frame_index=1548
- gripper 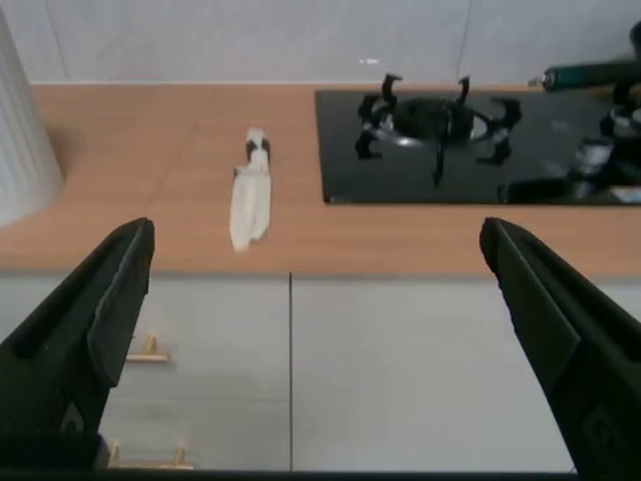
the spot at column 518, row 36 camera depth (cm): 91.3
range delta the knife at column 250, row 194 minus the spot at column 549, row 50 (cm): -48.5
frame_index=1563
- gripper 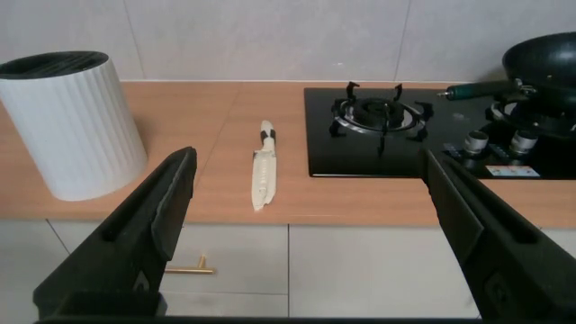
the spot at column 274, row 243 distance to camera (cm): 53.9
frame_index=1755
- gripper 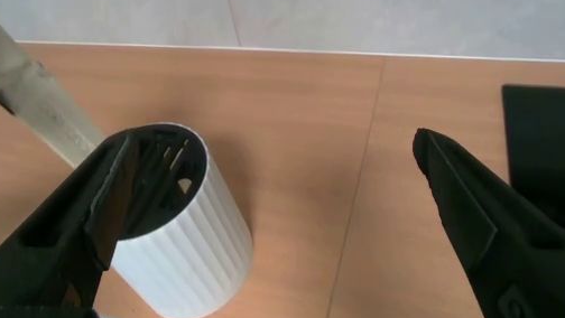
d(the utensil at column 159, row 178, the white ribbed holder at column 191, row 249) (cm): 7.6
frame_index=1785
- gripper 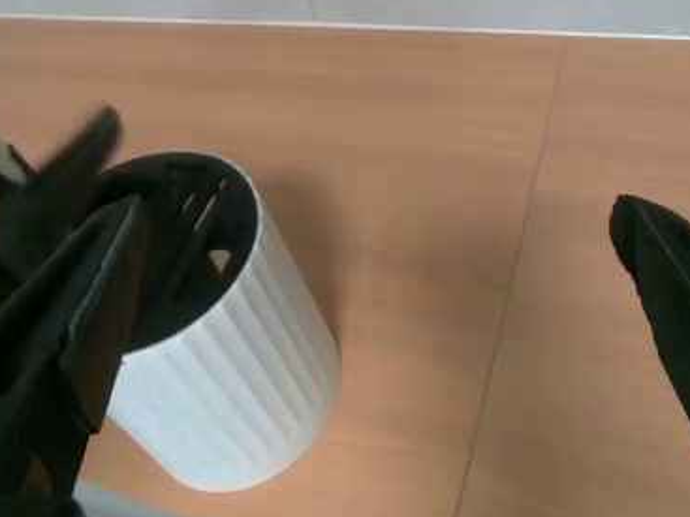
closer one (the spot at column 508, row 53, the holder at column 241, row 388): holder at column 241, row 388
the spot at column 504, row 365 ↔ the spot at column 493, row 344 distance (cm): 1.9
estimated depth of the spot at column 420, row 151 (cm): 64.5
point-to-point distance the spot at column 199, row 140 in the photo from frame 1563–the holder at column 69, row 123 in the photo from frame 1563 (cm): 23.1
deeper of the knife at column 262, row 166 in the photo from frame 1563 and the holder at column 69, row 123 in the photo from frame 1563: knife
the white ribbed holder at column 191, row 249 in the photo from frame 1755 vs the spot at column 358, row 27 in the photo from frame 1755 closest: white ribbed holder at column 191, row 249 in the photo from frame 1755
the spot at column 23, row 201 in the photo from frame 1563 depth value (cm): 46.6
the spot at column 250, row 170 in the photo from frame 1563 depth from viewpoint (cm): 52.7
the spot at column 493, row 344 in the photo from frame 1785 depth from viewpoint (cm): 49.5
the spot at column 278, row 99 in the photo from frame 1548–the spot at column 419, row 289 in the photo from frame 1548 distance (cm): 43.5
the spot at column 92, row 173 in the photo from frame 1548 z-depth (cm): 50.4
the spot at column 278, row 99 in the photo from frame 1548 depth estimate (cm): 73.6
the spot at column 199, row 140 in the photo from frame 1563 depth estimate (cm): 60.5
